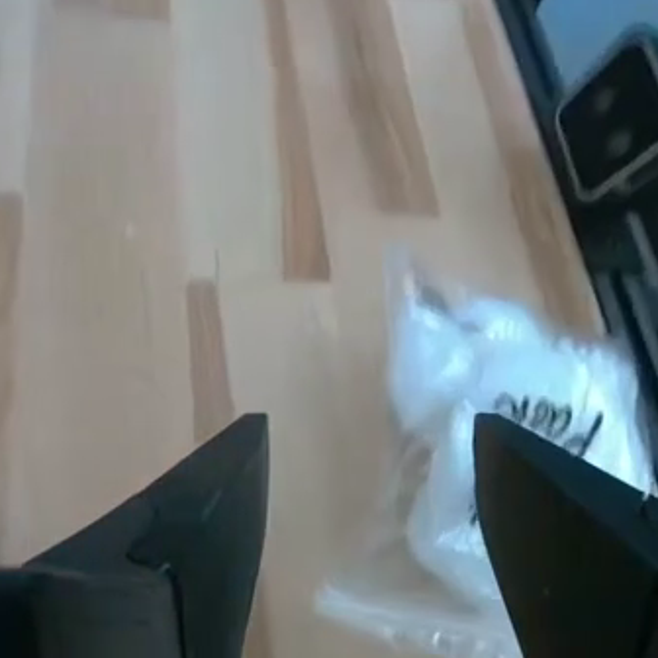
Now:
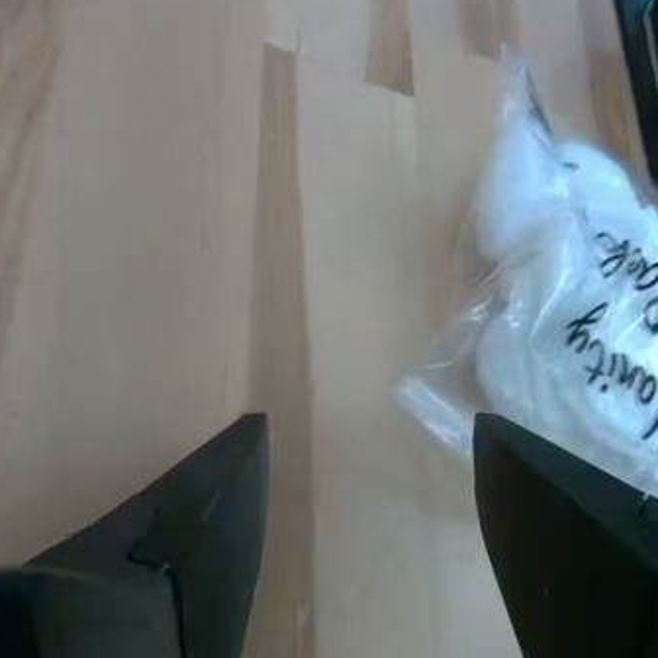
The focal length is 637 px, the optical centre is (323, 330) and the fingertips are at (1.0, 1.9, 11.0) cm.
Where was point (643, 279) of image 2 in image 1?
[553, 426]
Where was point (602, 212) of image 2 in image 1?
[500, 373]
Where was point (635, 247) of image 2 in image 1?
[537, 400]
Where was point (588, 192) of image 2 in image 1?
[487, 356]
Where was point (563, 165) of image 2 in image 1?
[464, 329]
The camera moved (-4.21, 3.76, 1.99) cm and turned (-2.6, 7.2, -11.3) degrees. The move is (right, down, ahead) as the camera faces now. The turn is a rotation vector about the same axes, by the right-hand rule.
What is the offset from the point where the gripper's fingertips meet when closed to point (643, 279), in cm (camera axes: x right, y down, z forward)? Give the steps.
In image 1: (553, 426)
Lens distortion: small
With the camera's turn undone = (553, 426) rotated by (2.6, -7.2, 11.3) degrees = (446, 428)
Shift in x = 446 - 643 = -197 px
Pixels from centre = 446 - 323 = 123 px
Depth = (focal length * move right - pixels from centre * move ahead) / shift = (637 * (-4.21) - 123 * 1.99) / (-197) = (-2681.77 - 244.77) / (-197) = -2926.54 / (-197) = 14.9 cm
Right of the camera = (x - centre x) * depth / focal length = (643 - 323) * 14.9 / 637 = 7.5 cm
Down from the camera = (y - centre y) * depth / focal length = (279 - 330) * 14.9 / 637 = -1.2 cm
From the fingertips = (right, down, depth) - fingertips = (7.5, -1.2, 14.9) - (1.0, 1.9, 11.0) = (6.5, -3.1, 3.9) cm
Between the fingers? no
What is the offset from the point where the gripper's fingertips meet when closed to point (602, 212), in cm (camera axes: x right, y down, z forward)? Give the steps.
In image 1: (500, 373)
Lens distortion: small
With the camera's turn undone = (500, 373) rotated by (2.6, -7.2, 11.3) degrees = (408, 369)
Shift in x = 408 - 602 = -194 px
Pixels from centre = 408 - 323 = 85 px
Depth = (focal length * move right - pixels from centre * move ahead) / shift = (637 * (-4.21) - 85 * 1.99) / (-194) = (-2681.77 - 169.15) / (-194) = -2850.92 / (-194) = 14.7 cm
Right of the camera = (x - centre x) * depth / focal length = (602 - 323) * 14.7 / 637 = 6.4 cm
Down from the camera = (y - centre y) * depth / focal length = (212 - 330) * 14.7 / 637 = -2.7 cm
From the fingertips = (right, down, depth) - fingertips = (6.4, -2.7, 14.7) - (1.0, 1.9, 11.0) = (5.4, -4.6, 3.7) cm
Between the fingers? no
